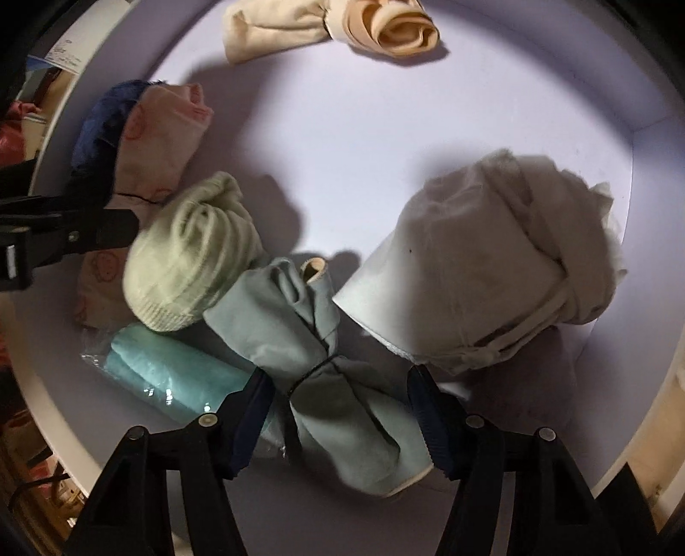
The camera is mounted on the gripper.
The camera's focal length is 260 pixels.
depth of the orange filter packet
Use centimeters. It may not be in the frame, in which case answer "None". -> None
Give the depth of the spot at (244, 241) relative to the camera. Use centimeters. -> 11.1
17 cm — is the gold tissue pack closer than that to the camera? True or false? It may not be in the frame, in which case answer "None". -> None
Give me the range from the camera to the spot at (283, 170). Use centimeters. -> 13.3
Can you tell how far the teal plastic packet is from the camera (centimeters)? It may not be in the frame, in which case answer "None". -> 11.2
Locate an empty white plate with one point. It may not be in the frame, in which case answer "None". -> None
